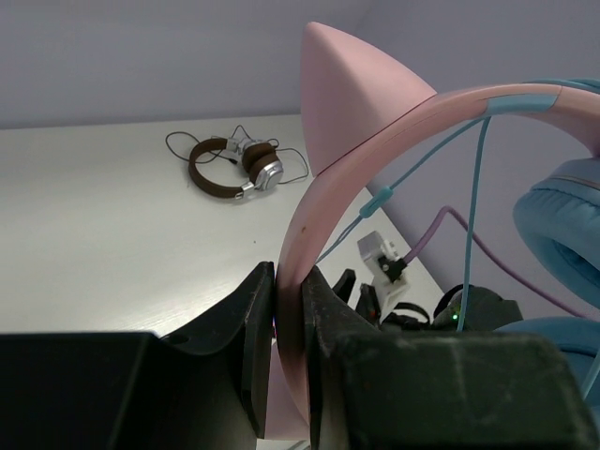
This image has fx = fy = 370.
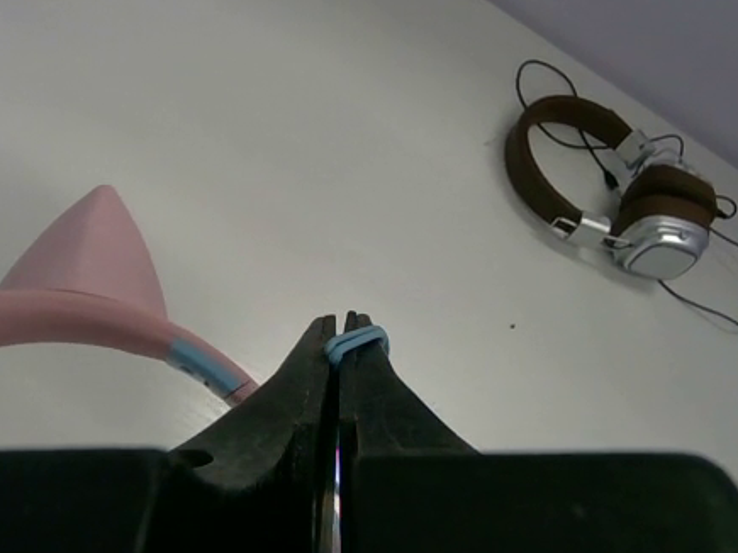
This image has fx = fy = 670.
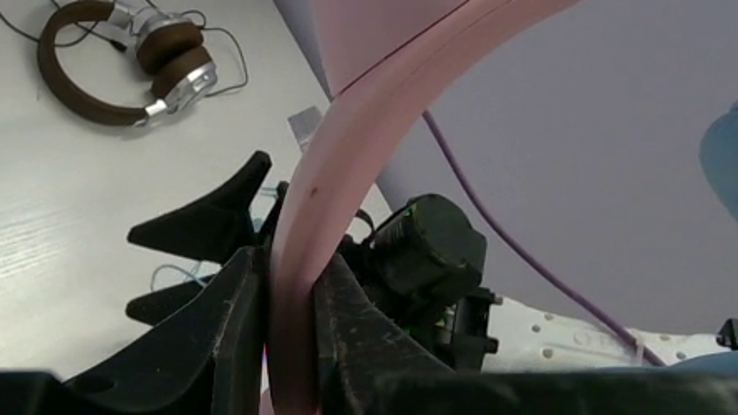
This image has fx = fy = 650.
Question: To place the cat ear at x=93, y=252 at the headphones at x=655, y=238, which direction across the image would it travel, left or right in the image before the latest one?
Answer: right

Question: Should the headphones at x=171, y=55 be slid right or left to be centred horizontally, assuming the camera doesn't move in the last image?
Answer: right

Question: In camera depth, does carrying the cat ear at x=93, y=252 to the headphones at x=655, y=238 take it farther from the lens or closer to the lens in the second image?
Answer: farther

